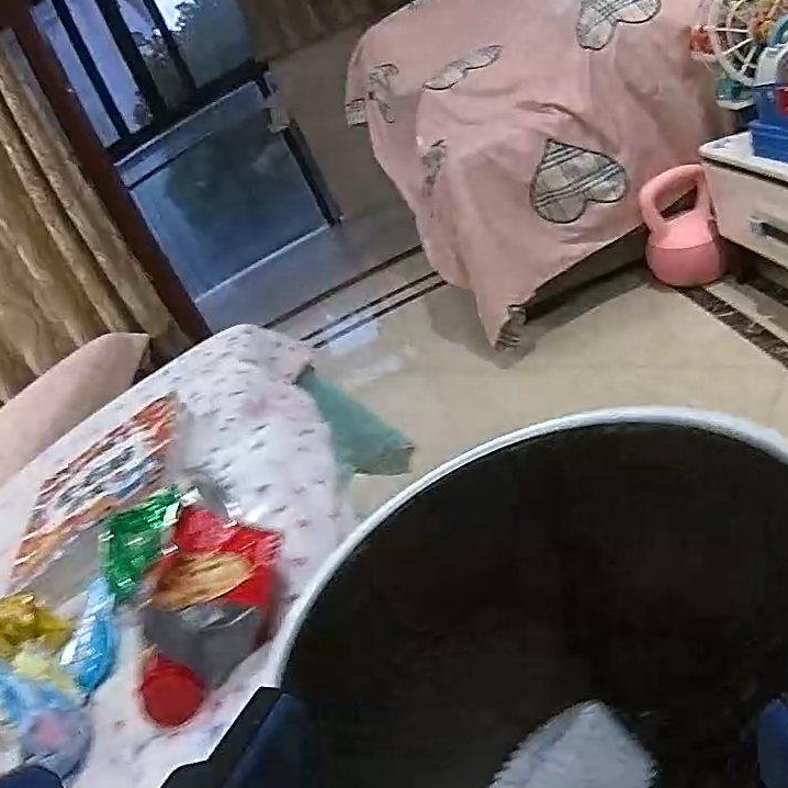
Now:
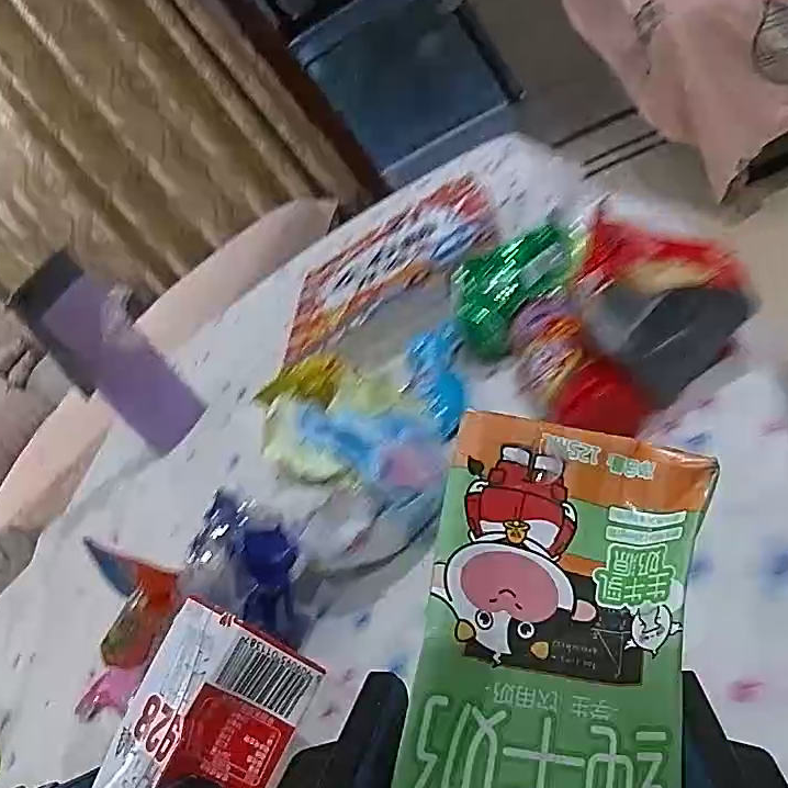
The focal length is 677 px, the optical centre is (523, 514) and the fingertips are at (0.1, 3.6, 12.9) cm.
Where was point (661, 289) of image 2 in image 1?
[192, 599]
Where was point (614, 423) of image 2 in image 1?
[179, 700]
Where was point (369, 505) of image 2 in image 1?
[21, 750]
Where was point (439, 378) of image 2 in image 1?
[98, 625]
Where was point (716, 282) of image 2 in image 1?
[244, 586]
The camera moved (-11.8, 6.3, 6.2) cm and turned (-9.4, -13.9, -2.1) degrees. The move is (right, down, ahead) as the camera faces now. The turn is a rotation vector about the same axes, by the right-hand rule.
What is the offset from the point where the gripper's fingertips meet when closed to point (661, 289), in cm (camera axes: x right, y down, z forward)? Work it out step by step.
In image 1: (192, 599)
Lens distortion: too large to triangulate
Estimated depth ≈ 21.4 cm
Right of the camera ≈ 4.6 cm
Down from the camera ≈ -7.5 cm
Offset = (right, down, depth) - fingertips = (4.6, -7.5, 21.4) - (0.1, 3.6, 12.9) = (4.5, -11.1, 8.5) cm
Would the fingertips close on that exact spot? no
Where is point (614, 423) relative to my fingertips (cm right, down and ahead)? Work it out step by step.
In image 1: (179, 700)
Lens distortion: too large to triangulate
Estimated depth ≈ 23.8 cm
Right of the camera = (x - centre x) × depth / focal length = (614 - 523) × 23.8 / 677 = 3.2 cm
Down from the camera = (y - centre y) × depth / focal length = (423 - 514) × 23.8 / 677 = -3.2 cm
Offset = (right, down, depth) - fingertips = (3.2, -3.2, 23.8) - (0.1, 3.6, 12.9) = (3.1, -6.8, 10.9) cm
Would the fingertips close on that exact spot? no
